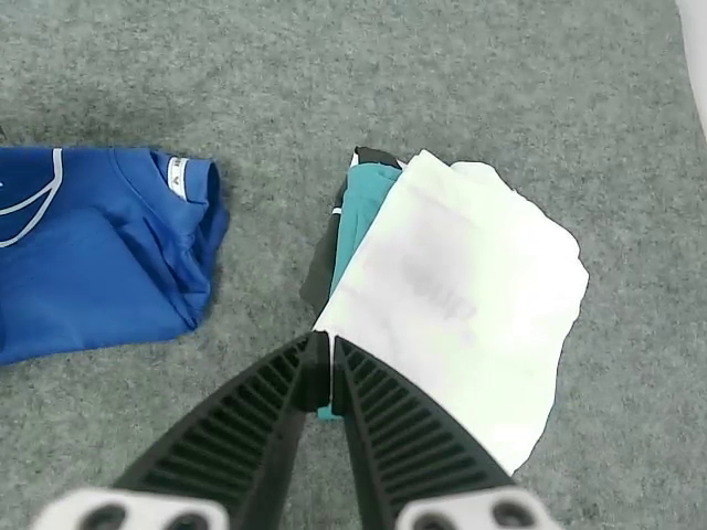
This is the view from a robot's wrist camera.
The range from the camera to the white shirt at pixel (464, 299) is 12.1 in.
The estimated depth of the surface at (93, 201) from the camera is 12.3 in.
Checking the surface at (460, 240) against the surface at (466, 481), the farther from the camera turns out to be the surface at (460, 240).
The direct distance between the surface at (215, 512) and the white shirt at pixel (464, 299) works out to 9.9 in.
